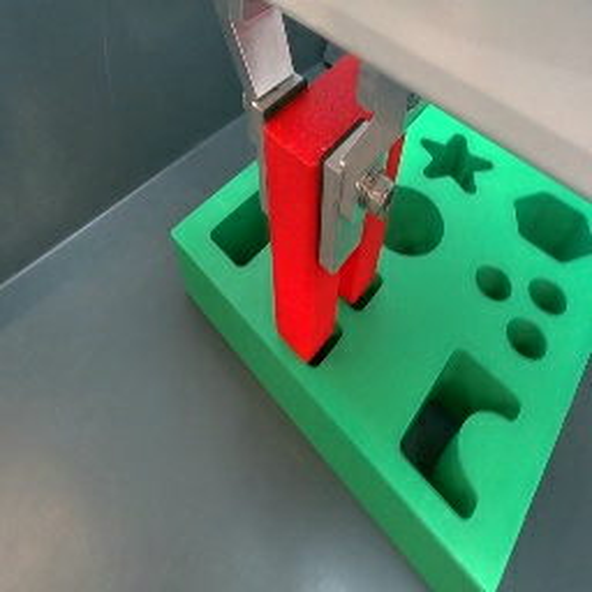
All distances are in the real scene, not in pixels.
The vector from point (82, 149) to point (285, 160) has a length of 9.7in.
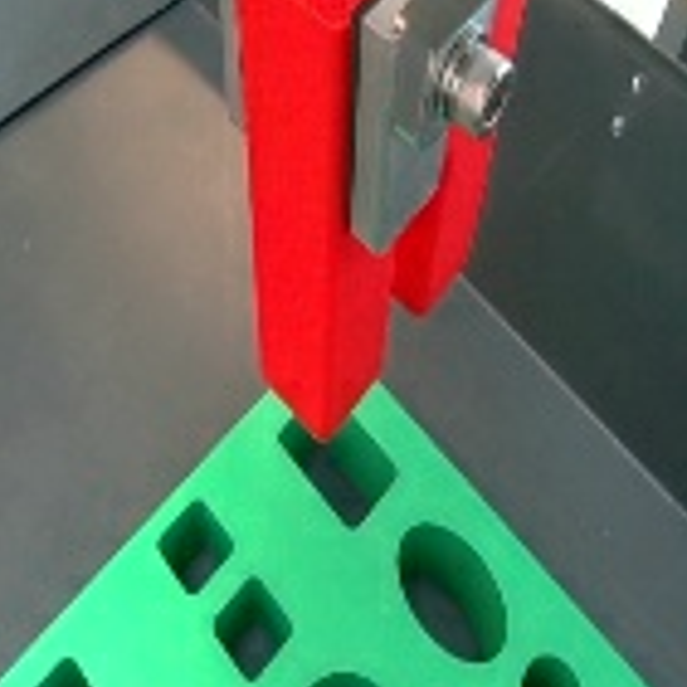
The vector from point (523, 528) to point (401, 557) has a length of 3.1in.
